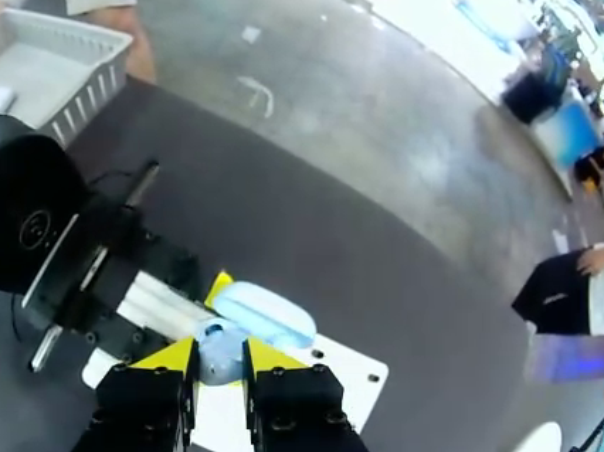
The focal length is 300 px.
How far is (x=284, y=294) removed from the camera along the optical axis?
12.00 inches

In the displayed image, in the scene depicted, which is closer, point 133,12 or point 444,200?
point 133,12

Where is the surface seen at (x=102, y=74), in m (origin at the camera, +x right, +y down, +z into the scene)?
(-0.210, -0.175, 0.249)

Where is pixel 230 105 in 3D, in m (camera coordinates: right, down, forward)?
(-0.301, -0.544, 1.246)

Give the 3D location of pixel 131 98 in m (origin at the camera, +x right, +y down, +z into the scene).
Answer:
(-0.208, -0.167, 0.312)

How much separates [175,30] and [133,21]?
2.882 feet

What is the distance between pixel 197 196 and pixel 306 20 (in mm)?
1921

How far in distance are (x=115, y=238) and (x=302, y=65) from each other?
1.62 m

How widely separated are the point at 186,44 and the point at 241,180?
1433 millimetres

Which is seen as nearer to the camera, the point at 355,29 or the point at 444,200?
the point at 444,200

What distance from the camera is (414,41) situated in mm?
2034

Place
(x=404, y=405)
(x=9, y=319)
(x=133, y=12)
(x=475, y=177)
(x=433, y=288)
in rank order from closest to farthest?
(x=9, y=319)
(x=404, y=405)
(x=433, y=288)
(x=133, y=12)
(x=475, y=177)

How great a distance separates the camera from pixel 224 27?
1.43 m

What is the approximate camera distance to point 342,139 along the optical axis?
4.512 ft

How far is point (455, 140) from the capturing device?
1.69 meters

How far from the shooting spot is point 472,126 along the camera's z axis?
6.000ft

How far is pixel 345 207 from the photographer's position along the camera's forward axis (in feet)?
1.19

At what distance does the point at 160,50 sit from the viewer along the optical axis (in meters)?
1.24

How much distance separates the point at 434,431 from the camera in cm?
31.6

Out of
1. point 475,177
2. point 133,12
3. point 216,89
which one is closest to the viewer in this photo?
point 133,12

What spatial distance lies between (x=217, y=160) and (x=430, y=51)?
2.53 metres

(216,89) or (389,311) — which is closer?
(389,311)

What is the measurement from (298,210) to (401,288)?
162 millimetres
